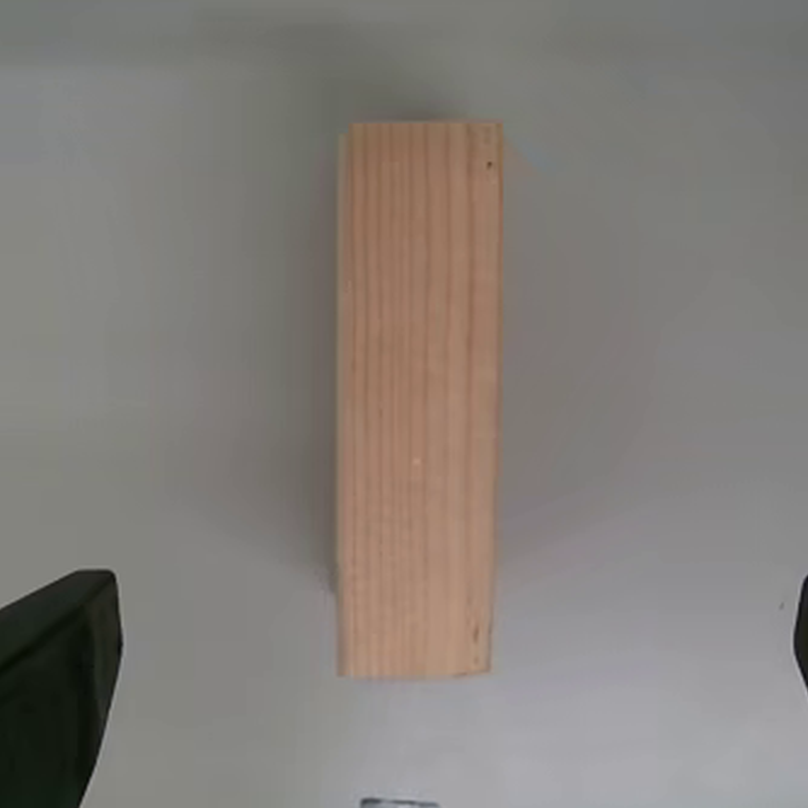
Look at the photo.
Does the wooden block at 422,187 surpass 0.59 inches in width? yes
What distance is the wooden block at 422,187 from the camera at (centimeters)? Depth: 20.3 centimeters.
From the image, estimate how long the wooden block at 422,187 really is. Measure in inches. About 4.8 inches.
